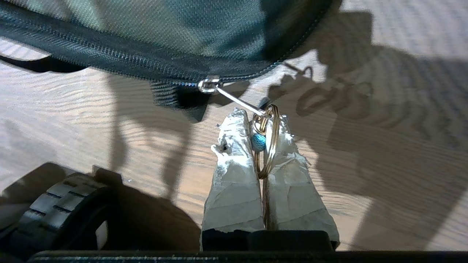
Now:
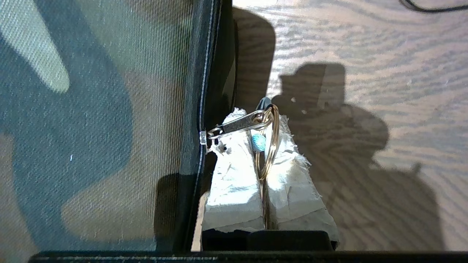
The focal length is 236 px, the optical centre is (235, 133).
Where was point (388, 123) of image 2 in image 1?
out of view
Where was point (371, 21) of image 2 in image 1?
out of view
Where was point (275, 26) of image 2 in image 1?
out of view
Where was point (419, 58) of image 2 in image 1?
out of view
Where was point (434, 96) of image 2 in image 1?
out of view
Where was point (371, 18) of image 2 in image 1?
out of view
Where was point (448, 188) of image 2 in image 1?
out of view
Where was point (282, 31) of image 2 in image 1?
out of view
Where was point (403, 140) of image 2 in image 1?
out of view
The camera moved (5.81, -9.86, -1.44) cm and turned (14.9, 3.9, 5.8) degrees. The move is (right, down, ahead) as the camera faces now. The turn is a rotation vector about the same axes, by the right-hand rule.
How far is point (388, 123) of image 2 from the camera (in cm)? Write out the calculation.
Same point in image 1: out of view, so can't triangulate
Depth: about 24.5 cm
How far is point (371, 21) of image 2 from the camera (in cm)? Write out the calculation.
Same point in image 1: out of view, so can't triangulate
Depth: about 23.0 cm
